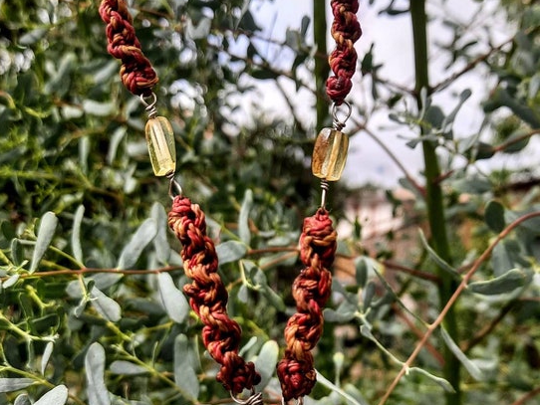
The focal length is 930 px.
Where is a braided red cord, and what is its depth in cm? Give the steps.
Position in the image: (210, 296)
Edge pixels: (178, 196), (240, 391)
Size in the image = sqrt((240 - 178)^2 + (391 - 196)^2) = 205 px
Real size: about 5.3 cm
Depth = focal length * real size / size in the image = 930 * 5.3 / 205 = 24.0 cm
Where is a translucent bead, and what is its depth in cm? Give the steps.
Position in the image: (160, 145)
Edge pixels: (156, 116), (165, 175)
Size in the image = sqrt((165 - 156)^2 + (175 - 116)^2) = 60 px
Real size: about 1.6 cm
Depth = focal length * real size / size in the image = 930 * 1.6 / 60 = 24.8 cm
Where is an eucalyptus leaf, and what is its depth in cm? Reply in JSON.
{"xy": [97, 381], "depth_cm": 25.4}
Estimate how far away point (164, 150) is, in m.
0.248
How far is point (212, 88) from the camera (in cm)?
36.3
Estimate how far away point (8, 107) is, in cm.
30.7
